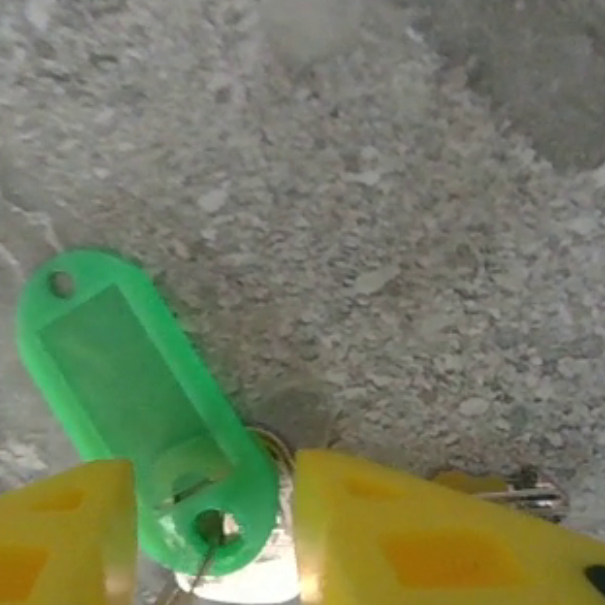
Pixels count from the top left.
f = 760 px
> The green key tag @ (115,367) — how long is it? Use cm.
4.9
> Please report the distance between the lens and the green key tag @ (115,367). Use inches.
4.1
